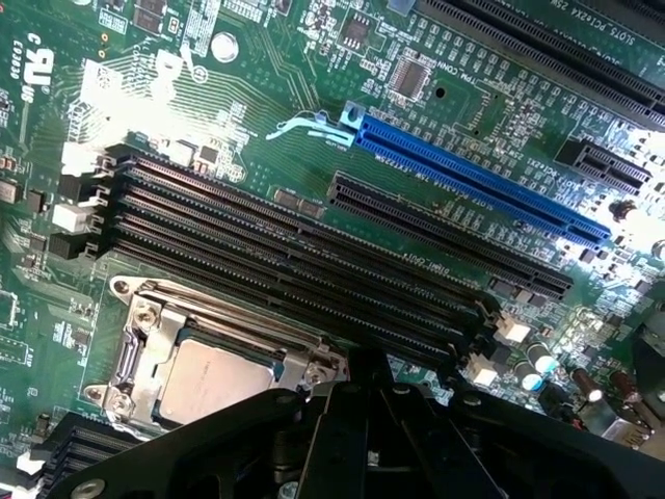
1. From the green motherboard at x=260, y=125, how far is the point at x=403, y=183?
Approximately 50 millimeters.
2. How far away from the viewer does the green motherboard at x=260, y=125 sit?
Approximately 129 millimeters.
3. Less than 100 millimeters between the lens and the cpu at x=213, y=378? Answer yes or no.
No.
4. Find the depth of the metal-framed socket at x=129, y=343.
Approximately 156 millimeters.
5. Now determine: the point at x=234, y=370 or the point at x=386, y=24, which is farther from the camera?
The point at x=234, y=370.
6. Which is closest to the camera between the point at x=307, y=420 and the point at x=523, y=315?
The point at x=307, y=420.
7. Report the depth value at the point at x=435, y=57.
Approximately 121 millimeters.
